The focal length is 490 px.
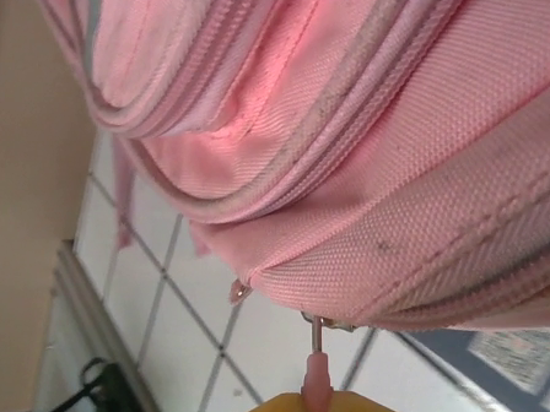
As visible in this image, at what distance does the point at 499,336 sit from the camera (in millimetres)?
167

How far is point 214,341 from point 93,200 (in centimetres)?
27.0

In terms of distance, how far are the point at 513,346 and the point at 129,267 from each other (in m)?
0.361

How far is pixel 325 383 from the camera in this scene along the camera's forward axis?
85mm

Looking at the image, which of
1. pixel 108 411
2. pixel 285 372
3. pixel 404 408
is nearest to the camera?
pixel 404 408

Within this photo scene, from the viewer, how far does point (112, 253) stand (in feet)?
1.600

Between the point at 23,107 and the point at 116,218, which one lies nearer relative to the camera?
the point at 116,218

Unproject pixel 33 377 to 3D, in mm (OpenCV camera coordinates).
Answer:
(-337, 240, 682)

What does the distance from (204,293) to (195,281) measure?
0.015 m

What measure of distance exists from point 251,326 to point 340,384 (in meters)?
0.080

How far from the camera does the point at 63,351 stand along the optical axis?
0.589 m

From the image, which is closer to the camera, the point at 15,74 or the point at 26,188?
the point at 15,74

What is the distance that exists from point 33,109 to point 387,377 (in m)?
0.480

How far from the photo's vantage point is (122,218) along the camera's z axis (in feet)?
1.546

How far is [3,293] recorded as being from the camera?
1.997 ft

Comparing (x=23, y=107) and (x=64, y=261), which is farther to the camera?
(x=64, y=261)

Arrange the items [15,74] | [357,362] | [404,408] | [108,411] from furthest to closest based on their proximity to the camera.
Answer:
[15,74], [108,411], [357,362], [404,408]

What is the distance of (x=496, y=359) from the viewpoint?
168mm

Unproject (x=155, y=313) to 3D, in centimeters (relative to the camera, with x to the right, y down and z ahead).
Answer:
(-10.0, 9.0, 40.6)

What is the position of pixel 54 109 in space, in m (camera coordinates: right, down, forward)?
(-0.237, -0.103, 0.548)

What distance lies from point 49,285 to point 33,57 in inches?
11.09

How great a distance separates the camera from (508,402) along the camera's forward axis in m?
0.166

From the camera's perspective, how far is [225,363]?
32.2 cm
